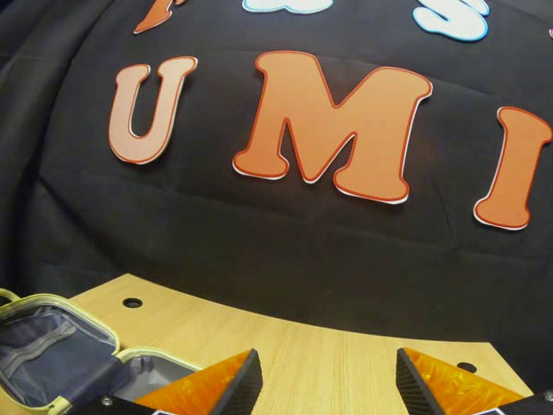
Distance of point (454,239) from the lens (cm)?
~52.1 centimeters
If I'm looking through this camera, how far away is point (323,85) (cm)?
~53.9 centimeters
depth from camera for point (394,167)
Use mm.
~524 millimeters
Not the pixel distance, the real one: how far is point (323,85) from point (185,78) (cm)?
~33.7 centimeters
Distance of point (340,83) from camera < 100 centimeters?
yes
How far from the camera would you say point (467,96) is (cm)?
~46.8 centimeters
